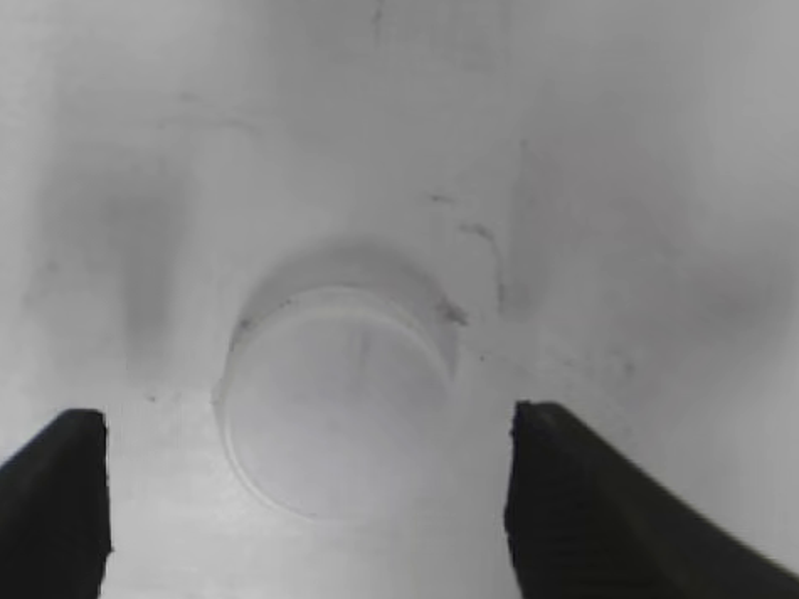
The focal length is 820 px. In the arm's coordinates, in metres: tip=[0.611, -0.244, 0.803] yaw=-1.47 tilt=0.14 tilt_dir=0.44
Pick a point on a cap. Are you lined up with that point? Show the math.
Cap: at (337, 402)
Spot straight below the gripper: (315, 408)
Error right in the picture ~ 0.004 m
Error up in the picture ~ 0.001 m
Picture right, in the arm's axes = (cos(yaw), sin(yaw)) = (cos(-1.47), sin(-1.47)) = (0.101, -0.995)
Picture up, in the arm's axes = (-sin(yaw), cos(yaw)) = (0.995, 0.101)
Move = error right * picture right + error up * picture up = 0.004 * (0.101, -0.995) + 0.001 * (0.995, 0.101) = (0.001, -0.004) m
Goal = tip + move = (0.611, -0.244) + (0.001, -0.004) = (0.612, -0.248) m
Distance to move = sqrt(0.001**2 + (-0.004)**2) = 0.004 m
Lined up (within 0.02 m)? 0.004 < 0.02, so yes
